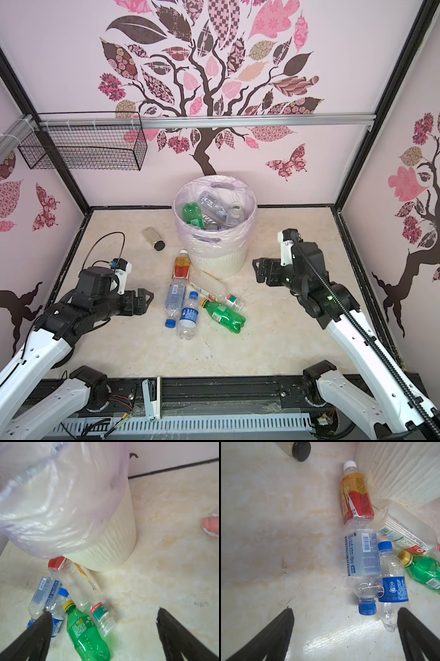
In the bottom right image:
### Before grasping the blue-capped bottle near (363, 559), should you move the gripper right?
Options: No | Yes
Yes

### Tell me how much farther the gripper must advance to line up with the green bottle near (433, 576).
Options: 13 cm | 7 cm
13 cm

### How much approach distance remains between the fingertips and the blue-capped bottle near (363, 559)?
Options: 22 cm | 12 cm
12 cm

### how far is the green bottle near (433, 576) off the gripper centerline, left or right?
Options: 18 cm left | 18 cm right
18 cm right

